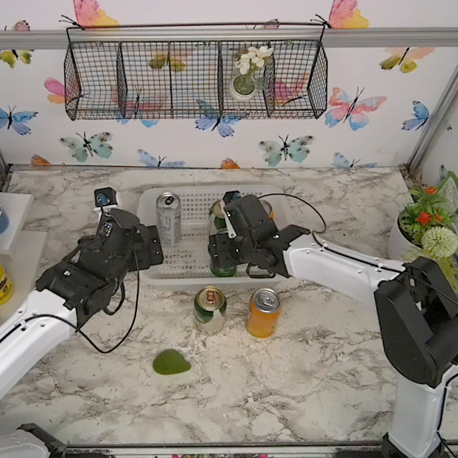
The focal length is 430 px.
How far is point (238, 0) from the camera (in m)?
0.916
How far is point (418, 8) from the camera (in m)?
0.916
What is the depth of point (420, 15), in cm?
92.4
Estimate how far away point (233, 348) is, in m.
0.901
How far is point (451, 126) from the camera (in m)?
1.110
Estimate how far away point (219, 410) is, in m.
0.830
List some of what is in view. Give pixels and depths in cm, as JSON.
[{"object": "orange juice can", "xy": [264, 304], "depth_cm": 84.5}, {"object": "silver tall drink can", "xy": [168, 204], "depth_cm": 95.9}, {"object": "white flower vase", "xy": [243, 83], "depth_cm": 97.2}, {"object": "white plastic perforated basket", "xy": [186, 263], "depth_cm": 102.9}, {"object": "green leaf piece", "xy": [166, 362], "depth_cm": 86.9}, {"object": "potted artificial plant", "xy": [428, 228], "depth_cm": 91.0}]
